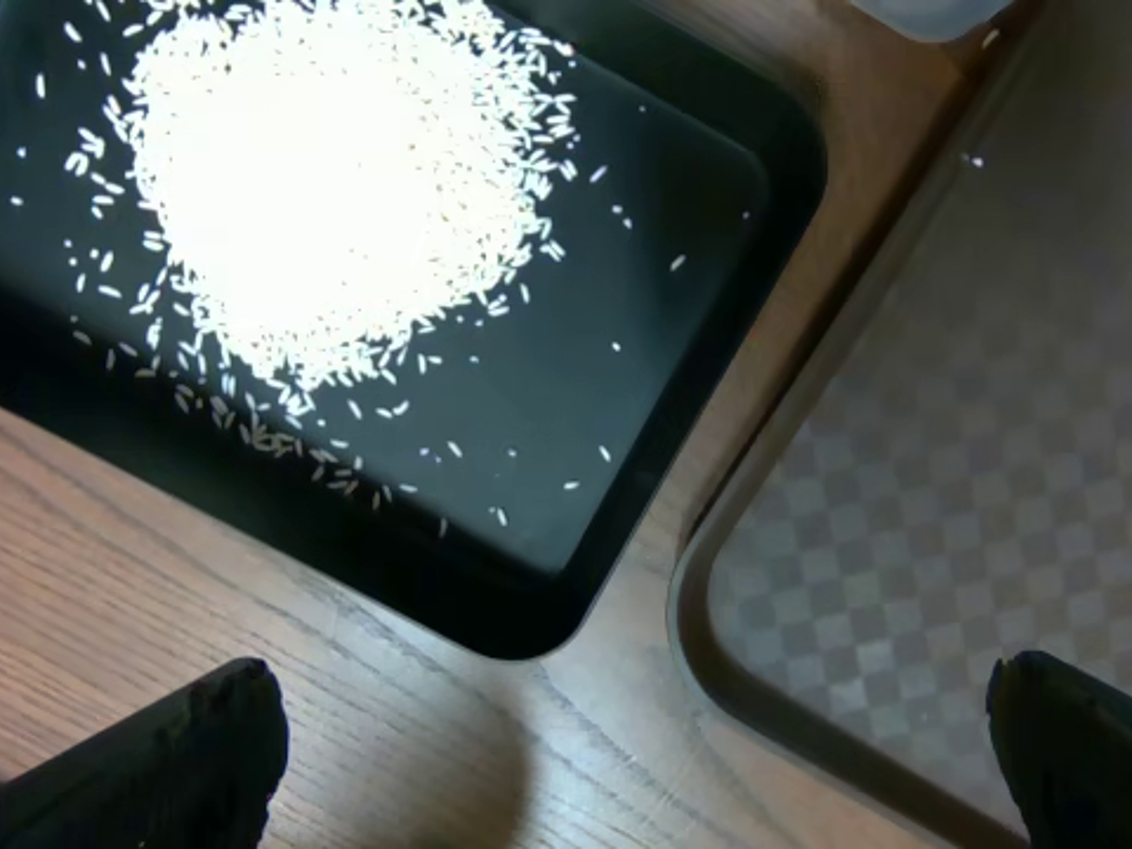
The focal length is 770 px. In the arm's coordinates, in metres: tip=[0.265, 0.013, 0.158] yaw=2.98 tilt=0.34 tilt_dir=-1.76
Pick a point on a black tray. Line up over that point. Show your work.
Black tray: pixel (706, 142)
Where the gripper would land: (624, 469)
Error right in the image ≈ 0.025 m
Error up in the image ≈ 0.107 m
Image right, in the arm's axes = (cos(yaw), sin(yaw)) = (cos(2.98), sin(2.98)) = (-0.987, 0.161)
Image up, in the arm's axes = (-sin(yaw), cos(yaw)) = (-0.161, -0.987)
Move = error right · image right + error up · image up = 0.025 · (-0.987, 0.161) + 0.107 · (-0.161, -0.987) = (-0.042, -0.102) m
Target = tip + move = (0.265, 0.013) + (-0.042, -0.102) = (0.223, -0.089) m
Length of the move = √((-0.042)² + (-0.102)²) = 0.110 m
Already lined up (within 0.02 m)? 0.110 ≥ 0.02, so no
